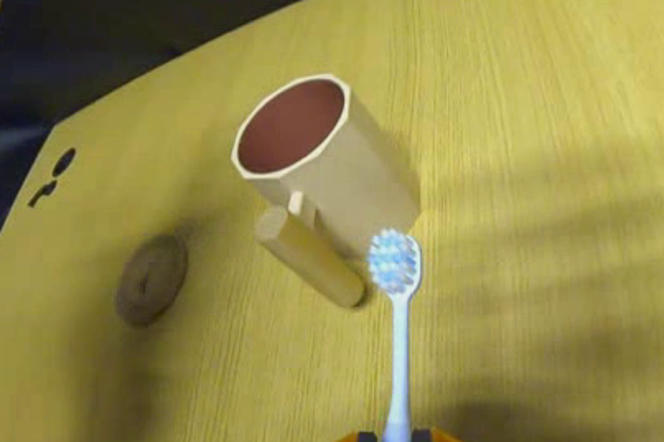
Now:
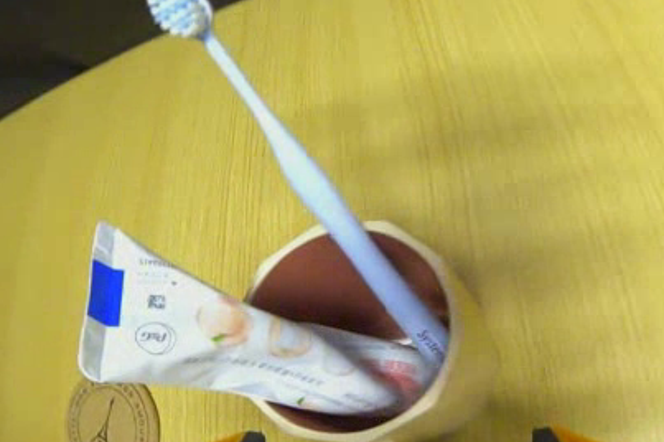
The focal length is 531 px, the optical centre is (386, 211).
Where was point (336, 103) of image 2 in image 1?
[346, 64]
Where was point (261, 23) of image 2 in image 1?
[303, 23]
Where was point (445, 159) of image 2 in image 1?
[405, 90]
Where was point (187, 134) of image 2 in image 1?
[247, 91]
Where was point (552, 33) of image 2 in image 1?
[496, 9]
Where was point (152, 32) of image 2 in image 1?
[231, 26]
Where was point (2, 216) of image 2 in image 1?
[102, 159]
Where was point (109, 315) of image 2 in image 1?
moved
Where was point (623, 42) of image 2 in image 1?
[544, 9]
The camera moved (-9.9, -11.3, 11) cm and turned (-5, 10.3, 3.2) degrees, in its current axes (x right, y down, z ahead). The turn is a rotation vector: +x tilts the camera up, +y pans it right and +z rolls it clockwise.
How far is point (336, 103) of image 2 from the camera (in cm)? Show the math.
In image 1: (346, 64)
Lens distortion: too large to triangulate
Depth by eye ≈ 34.3 cm
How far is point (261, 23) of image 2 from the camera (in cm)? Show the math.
In image 1: (303, 23)
Lens distortion: too large to triangulate
Depth by eye ≈ 41.9 cm
